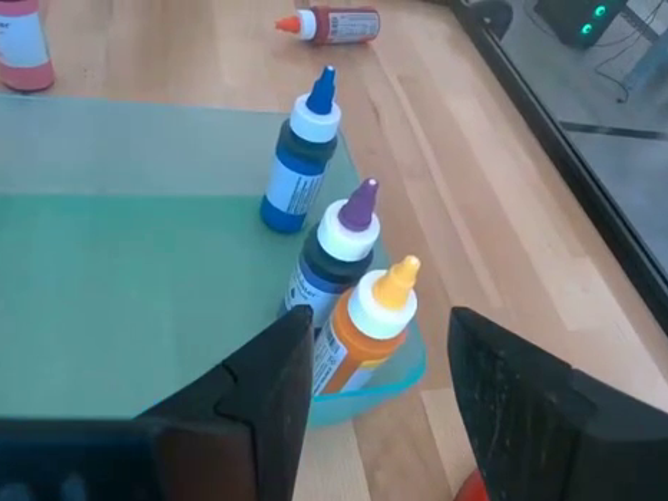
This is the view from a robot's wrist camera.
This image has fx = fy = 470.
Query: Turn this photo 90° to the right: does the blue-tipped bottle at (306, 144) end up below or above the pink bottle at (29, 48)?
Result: Below
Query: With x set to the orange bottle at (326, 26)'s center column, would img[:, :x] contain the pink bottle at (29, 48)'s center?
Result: Yes
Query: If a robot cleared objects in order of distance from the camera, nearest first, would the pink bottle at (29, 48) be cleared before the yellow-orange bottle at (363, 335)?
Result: No
